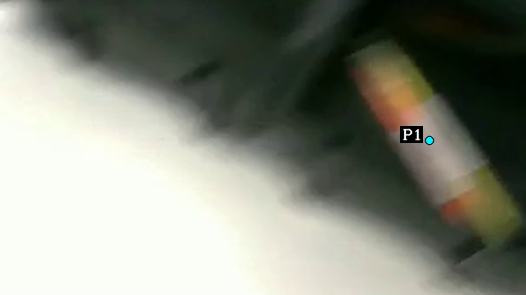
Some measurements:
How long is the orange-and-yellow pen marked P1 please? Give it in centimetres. 13.4 cm.
